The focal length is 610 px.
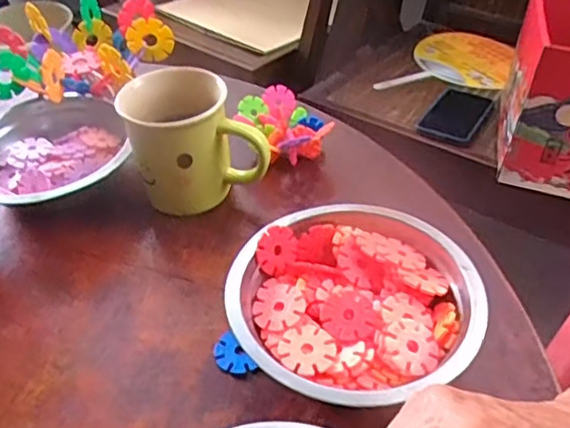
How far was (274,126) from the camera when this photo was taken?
511mm

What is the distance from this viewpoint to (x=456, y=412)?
7.78 inches

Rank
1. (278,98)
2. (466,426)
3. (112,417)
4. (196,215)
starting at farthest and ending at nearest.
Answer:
(278,98) → (196,215) → (112,417) → (466,426)

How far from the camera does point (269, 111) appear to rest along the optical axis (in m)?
0.521

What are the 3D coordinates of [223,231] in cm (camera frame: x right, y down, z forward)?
(-4.7, 1.3, 45.9)

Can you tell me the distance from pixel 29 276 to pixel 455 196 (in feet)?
1.917

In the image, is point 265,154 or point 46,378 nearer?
point 46,378

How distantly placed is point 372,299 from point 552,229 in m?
0.510

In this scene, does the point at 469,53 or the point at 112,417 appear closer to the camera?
the point at 112,417

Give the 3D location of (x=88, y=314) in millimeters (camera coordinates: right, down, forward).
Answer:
(-132, 67, 406)

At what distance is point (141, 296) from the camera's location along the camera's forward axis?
416mm

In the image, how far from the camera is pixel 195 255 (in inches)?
17.40

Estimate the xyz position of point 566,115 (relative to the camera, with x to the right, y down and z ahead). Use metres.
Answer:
(0.314, -0.110, 0.688)

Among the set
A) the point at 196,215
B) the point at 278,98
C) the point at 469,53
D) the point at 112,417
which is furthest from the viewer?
the point at 469,53

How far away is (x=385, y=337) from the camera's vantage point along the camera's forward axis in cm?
34.4

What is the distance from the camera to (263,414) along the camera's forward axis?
35.1 cm

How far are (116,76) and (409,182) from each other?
0.865 ft

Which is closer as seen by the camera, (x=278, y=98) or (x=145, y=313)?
(x=145, y=313)

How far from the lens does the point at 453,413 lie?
0.197 m

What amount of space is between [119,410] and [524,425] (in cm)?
23.8

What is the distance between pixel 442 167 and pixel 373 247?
471 millimetres

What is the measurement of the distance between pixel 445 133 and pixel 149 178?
1.703ft

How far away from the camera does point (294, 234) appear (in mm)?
401
